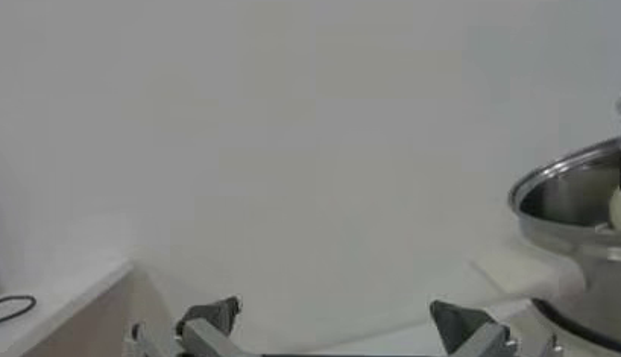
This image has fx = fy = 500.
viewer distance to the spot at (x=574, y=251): 29 cm
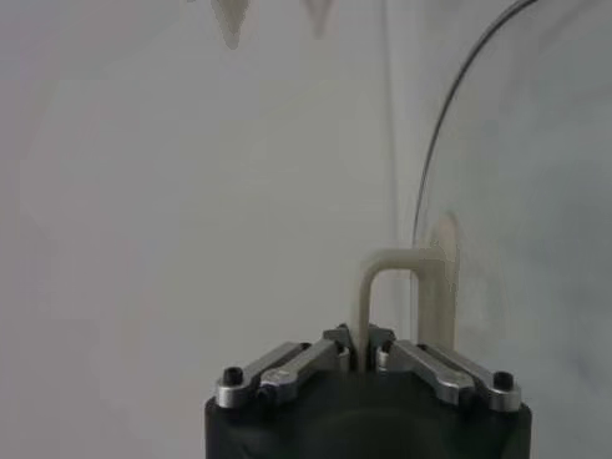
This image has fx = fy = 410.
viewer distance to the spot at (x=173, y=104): 59 cm
